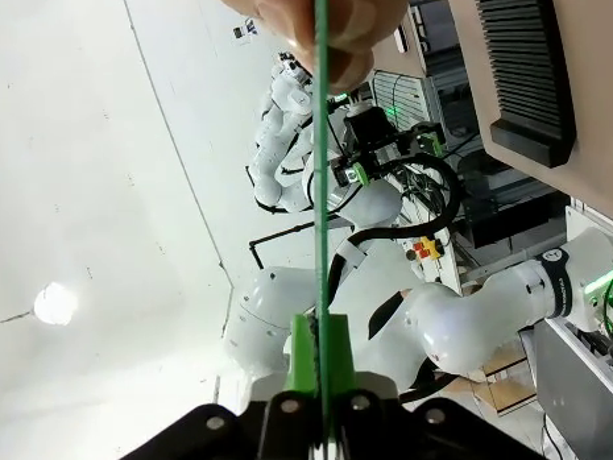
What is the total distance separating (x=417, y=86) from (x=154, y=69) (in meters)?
3.839

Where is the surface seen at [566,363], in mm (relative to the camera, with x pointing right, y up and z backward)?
(592, -308, -943)

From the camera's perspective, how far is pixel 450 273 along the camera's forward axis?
6.719 ft

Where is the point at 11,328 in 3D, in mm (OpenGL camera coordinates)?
(-3973, -1362, -5434)

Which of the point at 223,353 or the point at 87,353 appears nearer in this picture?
the point at 223,353

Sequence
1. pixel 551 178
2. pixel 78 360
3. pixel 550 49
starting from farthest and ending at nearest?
pixel 78 360
pixel 551 178
pixel 550 49

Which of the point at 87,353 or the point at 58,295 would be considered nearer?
the point at 58,295

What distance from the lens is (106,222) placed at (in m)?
5.203

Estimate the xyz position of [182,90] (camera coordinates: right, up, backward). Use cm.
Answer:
(-135.2, 151.6, -488.6)

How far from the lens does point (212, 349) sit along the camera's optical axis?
476.6cm

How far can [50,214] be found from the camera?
198.08 inches

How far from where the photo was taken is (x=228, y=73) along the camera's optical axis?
4889 mm

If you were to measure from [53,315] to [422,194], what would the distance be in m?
3.038

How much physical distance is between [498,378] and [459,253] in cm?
62.5

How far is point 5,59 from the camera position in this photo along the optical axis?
4.355 metres

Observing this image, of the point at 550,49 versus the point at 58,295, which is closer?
the point at 550,49

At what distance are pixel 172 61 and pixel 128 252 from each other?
228.3cm

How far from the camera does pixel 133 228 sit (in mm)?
5301

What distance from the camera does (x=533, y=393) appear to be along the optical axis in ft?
6.264

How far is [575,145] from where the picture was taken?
21.77 inches

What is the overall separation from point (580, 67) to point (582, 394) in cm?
75.4

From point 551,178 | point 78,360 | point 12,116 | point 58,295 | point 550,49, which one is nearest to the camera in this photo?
point 550,49

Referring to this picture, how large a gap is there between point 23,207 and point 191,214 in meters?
2.091
